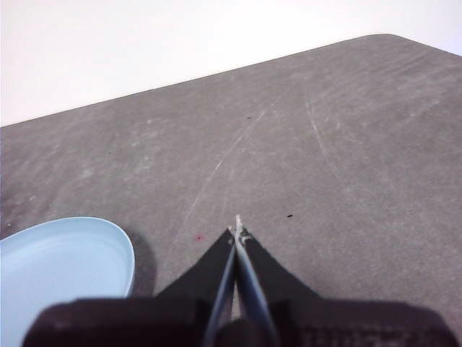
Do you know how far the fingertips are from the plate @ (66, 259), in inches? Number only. 9.8
